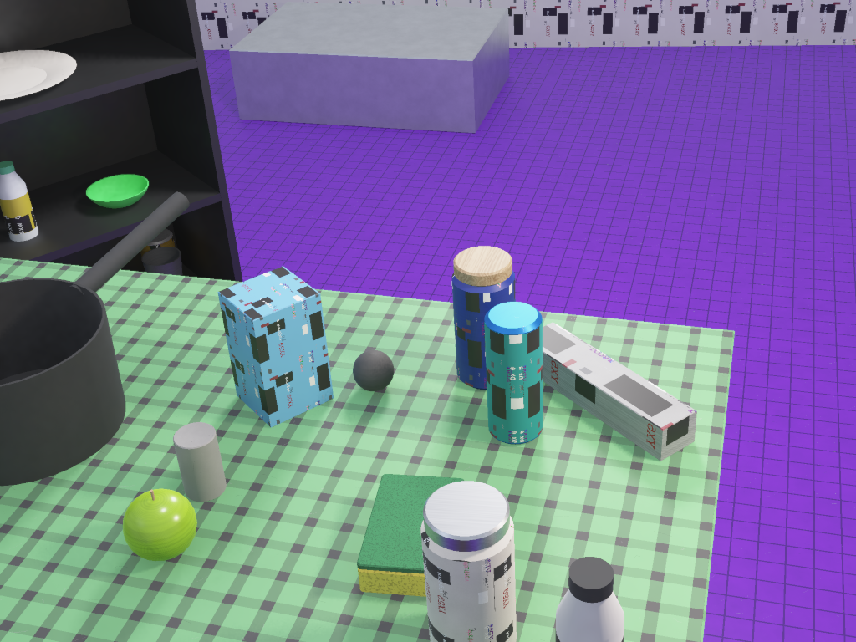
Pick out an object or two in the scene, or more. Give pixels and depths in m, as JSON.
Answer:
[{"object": "sponge", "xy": [397, 536], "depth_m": 0.952}, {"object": "jar", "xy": [472, 299], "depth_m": 1.109}]

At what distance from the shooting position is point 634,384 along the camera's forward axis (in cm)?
110.1

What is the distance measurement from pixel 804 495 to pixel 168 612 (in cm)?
160.7

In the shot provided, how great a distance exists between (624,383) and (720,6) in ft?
11.57

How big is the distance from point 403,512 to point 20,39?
1.56 metres

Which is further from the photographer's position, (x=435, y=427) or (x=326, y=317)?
(x=326, y=317)

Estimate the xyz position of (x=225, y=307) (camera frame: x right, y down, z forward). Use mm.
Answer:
(-199, -14, 1118)

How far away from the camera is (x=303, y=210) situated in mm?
3395

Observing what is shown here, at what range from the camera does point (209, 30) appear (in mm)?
4620

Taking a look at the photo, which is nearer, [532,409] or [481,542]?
[481,542]

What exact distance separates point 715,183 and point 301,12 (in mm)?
1705

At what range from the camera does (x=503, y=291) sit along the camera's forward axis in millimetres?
1109

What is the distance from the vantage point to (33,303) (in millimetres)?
1203

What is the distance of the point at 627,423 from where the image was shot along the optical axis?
1.08m

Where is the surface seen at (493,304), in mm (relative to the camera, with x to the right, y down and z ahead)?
(64, -16, 1111)

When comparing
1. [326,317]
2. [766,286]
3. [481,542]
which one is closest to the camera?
[481,542]

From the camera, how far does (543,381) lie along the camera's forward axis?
1177mm

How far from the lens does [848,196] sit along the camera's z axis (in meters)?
3.27
